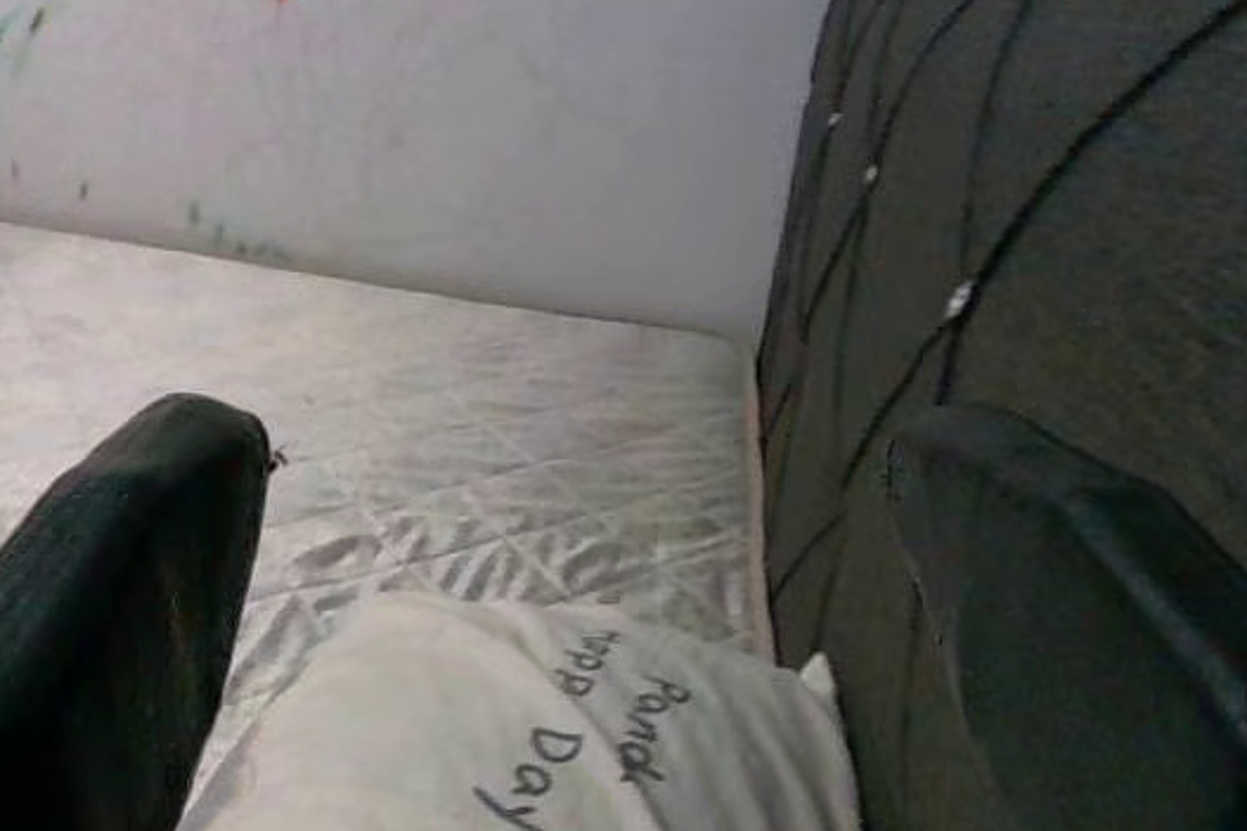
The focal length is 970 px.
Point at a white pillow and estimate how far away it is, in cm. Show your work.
Location: (476, 775)
Endpoints: (221, 772), (850, 772)
Size in the image = 850 − 221 = 629 px
True size ≈ 28.0 cm
Depth = focal length × true size / size in the image = 970 × 28.0 / 629 = 43.2 cm
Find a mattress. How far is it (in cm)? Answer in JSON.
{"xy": [493, 453], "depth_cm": 96.9}
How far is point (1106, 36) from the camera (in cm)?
33.7
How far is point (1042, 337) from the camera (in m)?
0.32
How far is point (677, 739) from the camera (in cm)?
44.1
